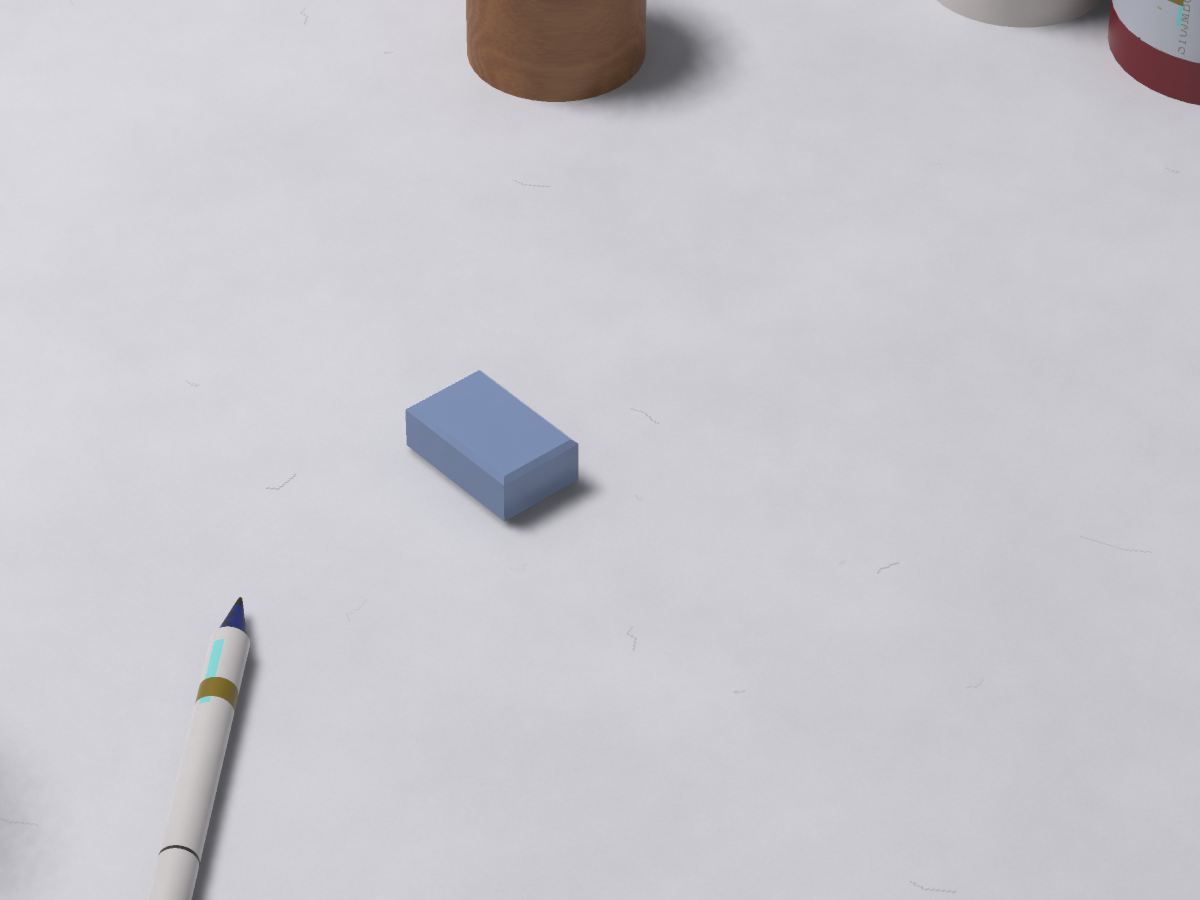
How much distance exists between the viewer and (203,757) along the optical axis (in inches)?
37.53

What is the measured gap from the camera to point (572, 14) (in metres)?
1.16

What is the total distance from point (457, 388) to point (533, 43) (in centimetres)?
15.5

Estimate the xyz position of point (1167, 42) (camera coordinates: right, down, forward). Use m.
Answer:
(0.169, -0.121, 1.170)

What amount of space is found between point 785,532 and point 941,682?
6.8cm

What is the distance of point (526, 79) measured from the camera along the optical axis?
117.5 centimetres

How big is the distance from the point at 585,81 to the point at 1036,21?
144 mm

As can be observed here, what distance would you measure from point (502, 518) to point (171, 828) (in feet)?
0.47

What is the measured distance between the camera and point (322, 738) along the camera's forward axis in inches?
38.28

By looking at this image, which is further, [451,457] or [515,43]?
[515,43]

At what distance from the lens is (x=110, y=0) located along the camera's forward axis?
1.22 meters

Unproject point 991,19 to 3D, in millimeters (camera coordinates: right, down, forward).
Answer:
(120, -132, 1209)

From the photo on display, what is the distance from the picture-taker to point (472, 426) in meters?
1.04

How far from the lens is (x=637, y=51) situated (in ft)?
3.89

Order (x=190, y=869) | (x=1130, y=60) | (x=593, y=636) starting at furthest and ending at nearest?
1. (x=1130, y=60)
2. (x=593, y=636)
3. (x=190, y=869)

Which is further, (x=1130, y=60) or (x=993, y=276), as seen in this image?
(x=1130, y=60)

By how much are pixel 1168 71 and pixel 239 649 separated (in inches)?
14.24

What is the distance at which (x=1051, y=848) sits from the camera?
945mm

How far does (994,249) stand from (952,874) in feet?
0.81

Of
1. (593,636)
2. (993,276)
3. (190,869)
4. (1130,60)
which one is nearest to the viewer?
(190,869)

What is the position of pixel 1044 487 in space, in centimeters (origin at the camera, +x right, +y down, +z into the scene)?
(11.8, 1.0, 104.5)

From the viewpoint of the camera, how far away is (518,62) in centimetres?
117.2
